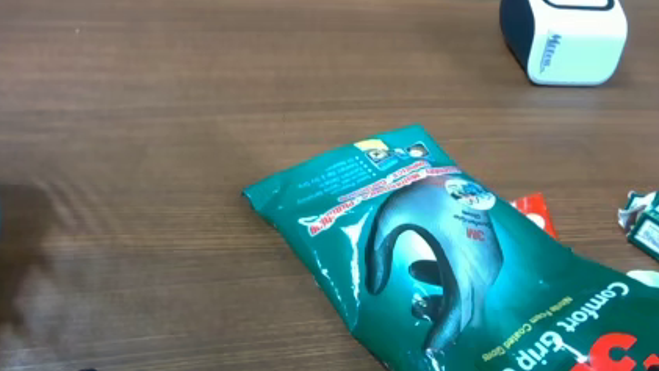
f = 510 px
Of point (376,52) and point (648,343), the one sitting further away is point (376,52).
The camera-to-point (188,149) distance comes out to 366 millimeters.
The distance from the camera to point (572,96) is 444 millimeters.
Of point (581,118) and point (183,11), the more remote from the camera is point (183,11).
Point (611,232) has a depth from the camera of 317 millimeters.
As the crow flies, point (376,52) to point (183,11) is 201 millimeters.
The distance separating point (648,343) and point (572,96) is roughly 291 millimeters.
